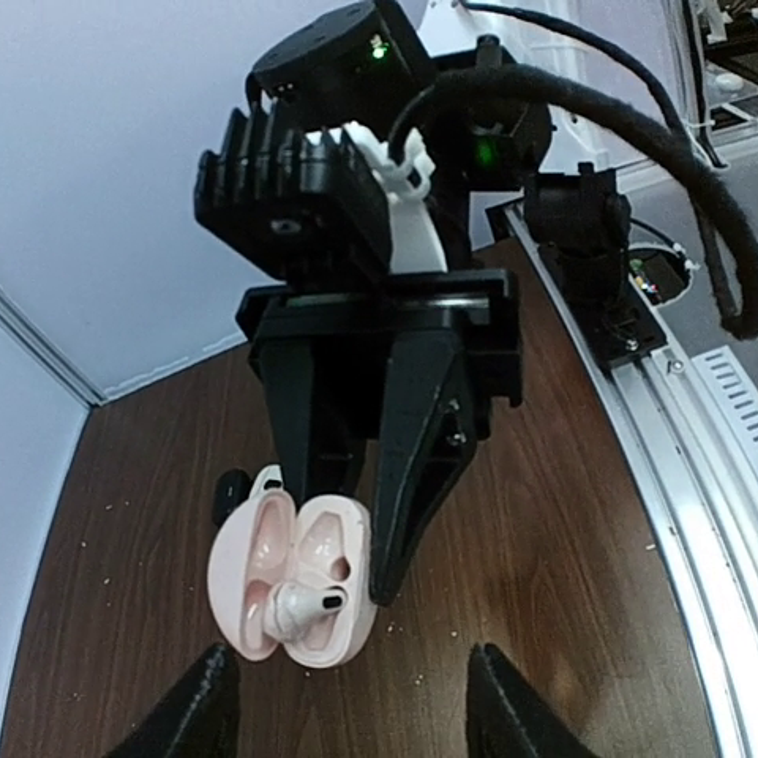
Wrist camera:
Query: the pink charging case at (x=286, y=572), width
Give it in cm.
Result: Approximately 4.2 cm.
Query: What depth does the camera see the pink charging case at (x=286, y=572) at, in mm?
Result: Approximately 139 mm.
